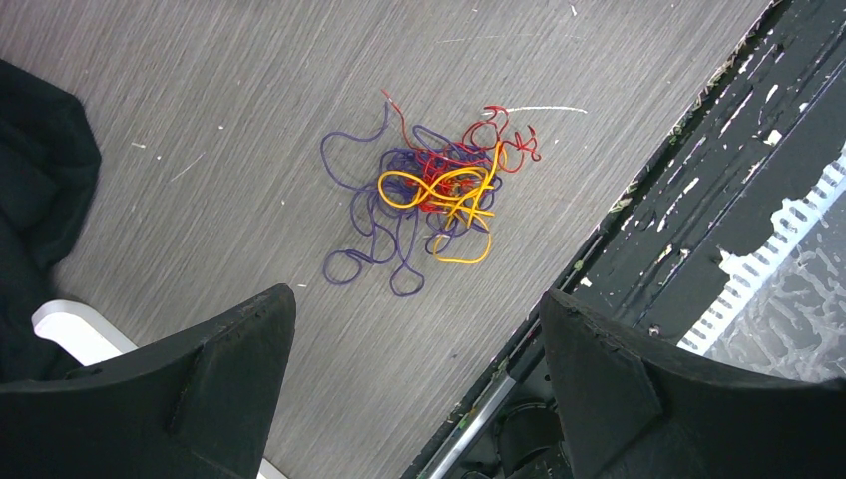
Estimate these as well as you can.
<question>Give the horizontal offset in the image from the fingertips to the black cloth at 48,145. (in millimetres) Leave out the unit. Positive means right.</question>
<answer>-272</answer>
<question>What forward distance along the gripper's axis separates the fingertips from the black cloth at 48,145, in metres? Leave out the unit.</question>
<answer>0.173</answer>
